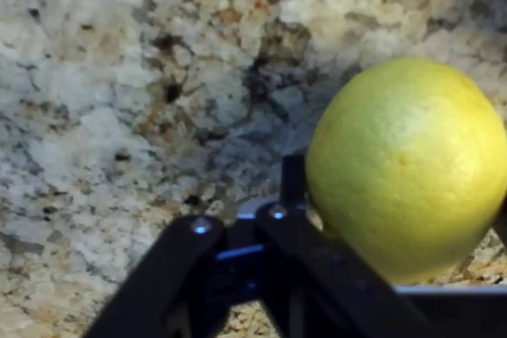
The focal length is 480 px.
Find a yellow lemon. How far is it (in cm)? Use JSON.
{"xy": [406, 162], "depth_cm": 12.6}
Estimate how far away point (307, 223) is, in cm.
11.8
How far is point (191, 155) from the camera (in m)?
0.177
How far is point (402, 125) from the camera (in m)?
0.128
